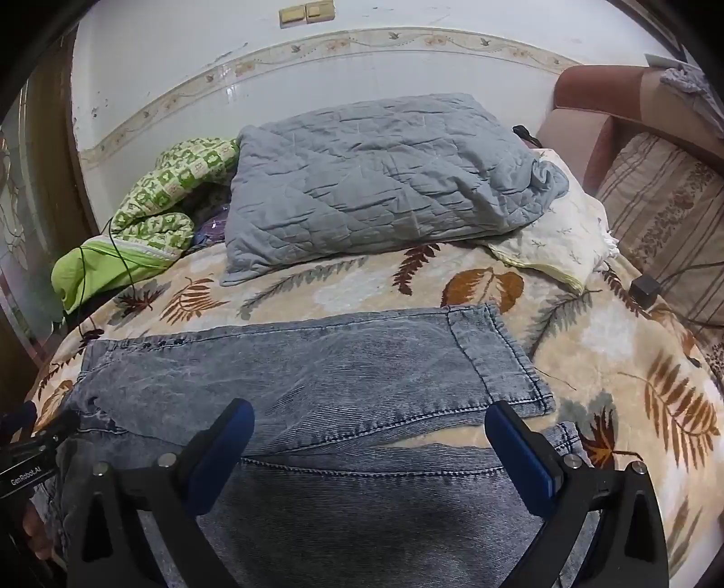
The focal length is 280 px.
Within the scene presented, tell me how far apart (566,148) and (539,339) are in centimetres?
71.9

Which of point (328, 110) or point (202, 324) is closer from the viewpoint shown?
point (202, 324)

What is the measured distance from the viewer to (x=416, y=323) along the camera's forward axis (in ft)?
1.01

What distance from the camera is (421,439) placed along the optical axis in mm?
193

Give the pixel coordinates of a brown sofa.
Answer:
(633,149)

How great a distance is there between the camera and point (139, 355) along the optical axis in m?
0.29

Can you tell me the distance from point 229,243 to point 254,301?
14.5 centimetres

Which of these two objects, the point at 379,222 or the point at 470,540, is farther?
the point at 379,222

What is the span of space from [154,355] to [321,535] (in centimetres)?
31.1

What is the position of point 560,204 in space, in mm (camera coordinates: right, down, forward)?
(337, -199, 367)

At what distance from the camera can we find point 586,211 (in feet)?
1.20

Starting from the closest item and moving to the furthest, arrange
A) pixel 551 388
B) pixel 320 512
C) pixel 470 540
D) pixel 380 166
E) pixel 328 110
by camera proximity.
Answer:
pixel 470 540
pixel 320 512
pixel 551 388
pixel 380 166
pixel 328 110

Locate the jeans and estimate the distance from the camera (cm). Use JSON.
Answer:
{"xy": [316, 376], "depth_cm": 24.3}

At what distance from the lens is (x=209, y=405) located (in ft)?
0.70

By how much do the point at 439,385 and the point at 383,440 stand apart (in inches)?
2.68

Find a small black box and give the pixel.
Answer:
(645, 287)

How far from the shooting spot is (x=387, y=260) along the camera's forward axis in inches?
17.74

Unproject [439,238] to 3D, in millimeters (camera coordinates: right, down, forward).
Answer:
(124, -139, 453)

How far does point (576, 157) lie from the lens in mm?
514

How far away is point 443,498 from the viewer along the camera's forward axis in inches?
6.10
